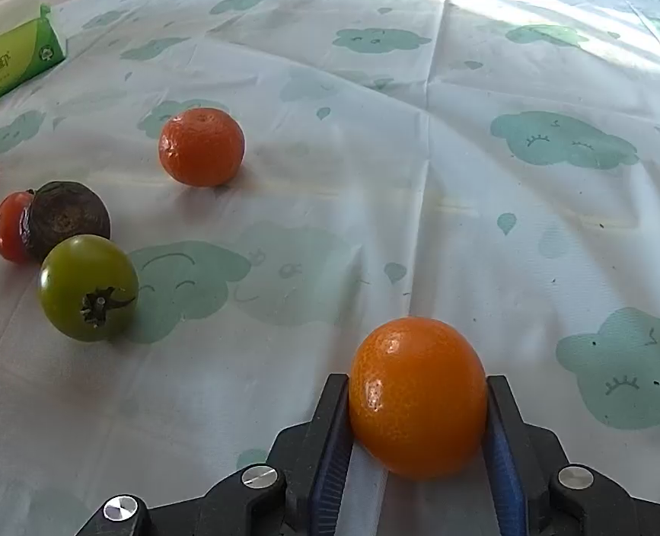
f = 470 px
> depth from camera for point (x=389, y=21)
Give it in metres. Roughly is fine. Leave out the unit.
0.31
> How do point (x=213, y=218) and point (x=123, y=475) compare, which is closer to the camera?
point (x=123, y=475)
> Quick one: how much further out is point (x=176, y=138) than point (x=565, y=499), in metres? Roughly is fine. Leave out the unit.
0.12
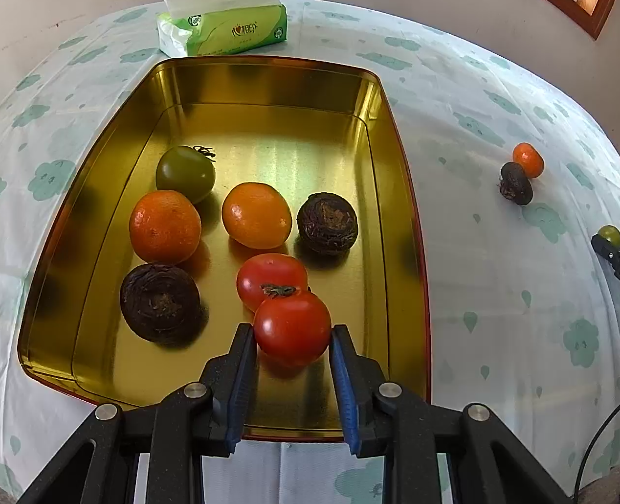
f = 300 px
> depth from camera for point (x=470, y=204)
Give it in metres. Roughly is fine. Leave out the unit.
0.22
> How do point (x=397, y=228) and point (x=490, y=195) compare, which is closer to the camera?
point (x=397, y=228)
